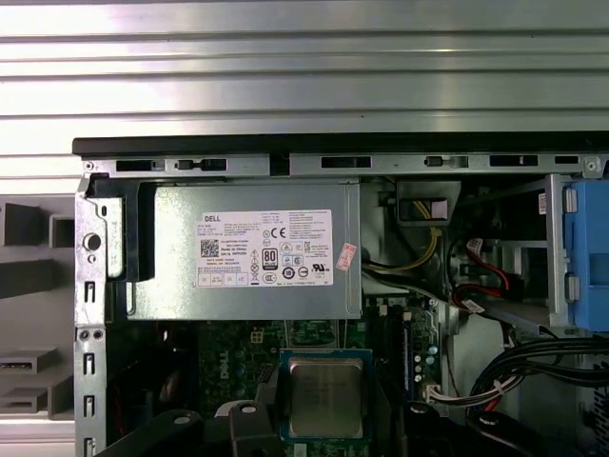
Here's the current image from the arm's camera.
As the crow flies, pixel (325, 340) to the cpu at pixel (324, 395) is 21.6 centimeters.
Along the camera's viewing axis, pixel (325, 340) is 35.2 centimeters out.
The z-distance from the camera to pixel (323, 419) is 13.7 centimeters.
